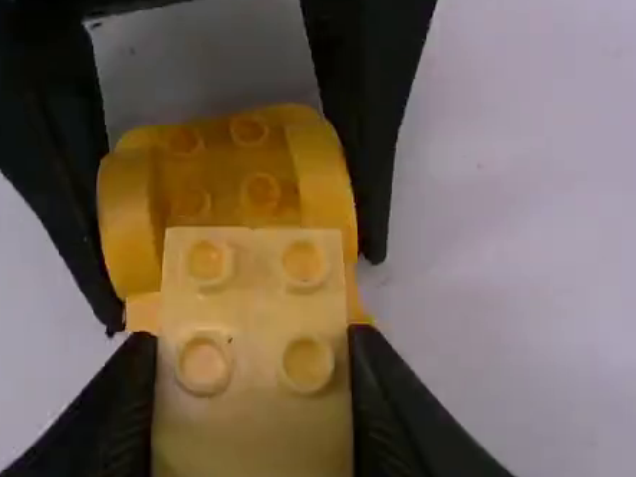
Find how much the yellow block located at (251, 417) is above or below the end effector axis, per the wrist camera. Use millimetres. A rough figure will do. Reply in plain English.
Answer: 4mm down in the wrist view.
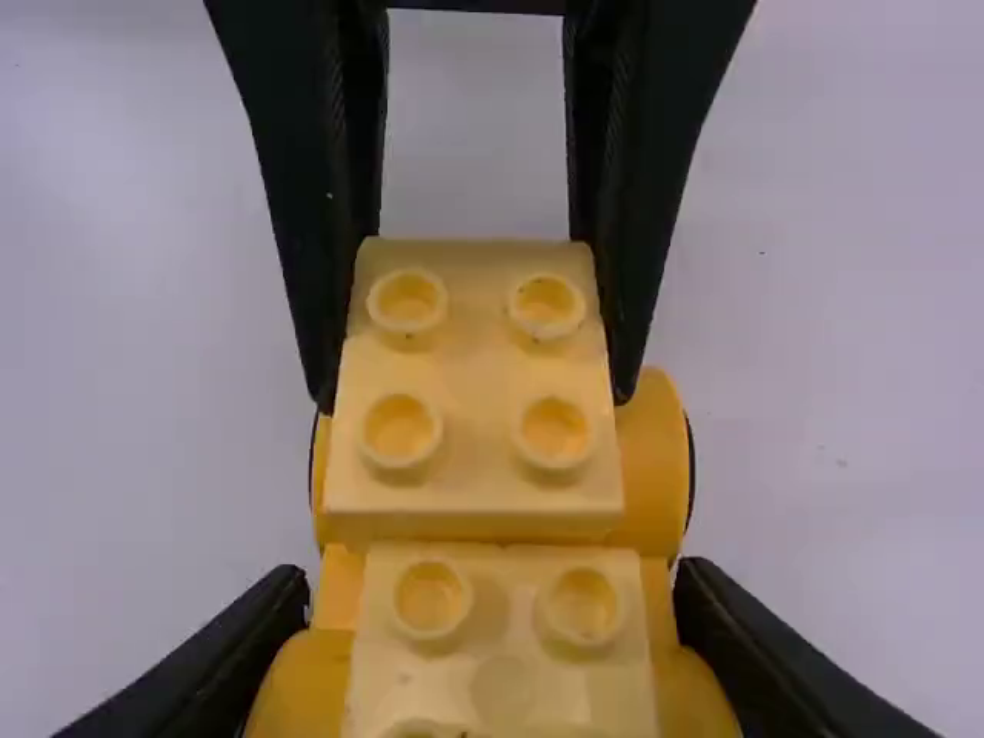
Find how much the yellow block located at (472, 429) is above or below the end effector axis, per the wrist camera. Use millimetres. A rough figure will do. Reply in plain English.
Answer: 38mm up in the wrist view.
